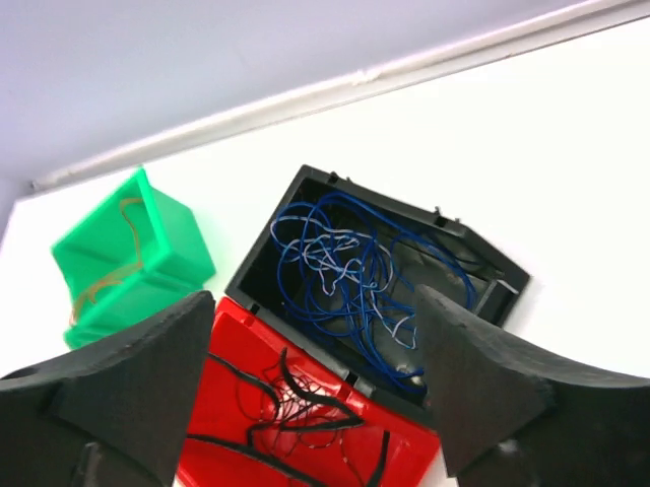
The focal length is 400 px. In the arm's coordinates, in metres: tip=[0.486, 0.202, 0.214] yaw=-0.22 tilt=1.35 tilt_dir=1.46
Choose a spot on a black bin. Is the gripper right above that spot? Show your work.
Black bin: at (500, 281)
Where the gripper would land: (427, 368)
Offset right in the picture ≈ 0.062 m
Offset up in the picture ≈ 0.044 m
Picture right, in the arm's axes = (cos(yaw), sin(yaw)) = (cos(-0.22), sin(-0.22)) = (0.976, -0.218)
Picture up, in the arm's axes = (-sin(yaw), cos(yaw)) = (0.218, 0.976)
Move = offset right * picture right + offset up * picture up = 0.062 * (0.976, -0.218) + 0.044 * (0.218, 0.976) = (0.070, 0.029) m
Goal = tip + move = (0.486, 0.202) + (0.070, 0.029) = (0.556, 0.231) m
Length of the move = sqrt(0.070^2 + 0.029^2) = 0.076 m
Lined up (within 0.02 m)? 0.076 >= 0.02, so no
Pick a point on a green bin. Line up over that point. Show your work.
Green bin: at (98, 248)
Where the gripper would land: (427, 368)
Offset right in the picture ≈ -0.342 m
Offset up in the picture ≈ 0.149 m
Picture right, in the arm's axes = (cos(yaw), sin(yaw)) = (cos(-0.22), sin(-0.22)) = (0.976, -0.218)
Picture up, in the arm's axes = (-sin(yaw), cos(yaw)) = (0.218, 0.976)
Move = offset right * picture right + offset up * picture up = -0.342 * (0.976, -0.218) + 0.149 * (0.218, 0.976) = (-0.301, 0.220) m
Goal = tip + move = (0.486, 0.202) + (-0.301, 0.220) = (0.185, 0.422) m
Length of the move = sqrt((-0.301)^2 + 0.220^2) = 0.373 m
Lined up before moving (within 0.02 m)? 0.373 >= 0.02, so no
